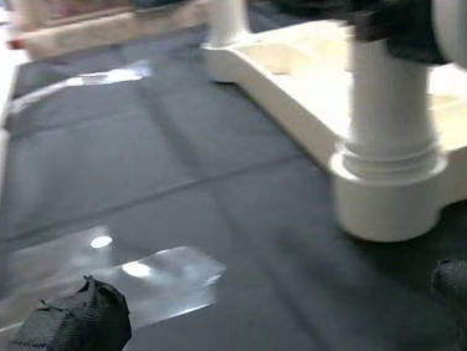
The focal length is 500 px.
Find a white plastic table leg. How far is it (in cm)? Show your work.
Pixel: (389, 164)
Opposite edges: (347, 138), (438, 147)
Size in pixels = √((438 − 347)² + (147 − 138)²) = 91 px
True size ≈ 4.5 cm
Distance from the camera = focal length × true size / size in pixels = 500 × 4.5 / 91 = 24.7 cm
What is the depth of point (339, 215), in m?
0.281
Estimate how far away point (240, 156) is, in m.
0.385
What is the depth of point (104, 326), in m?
0.091
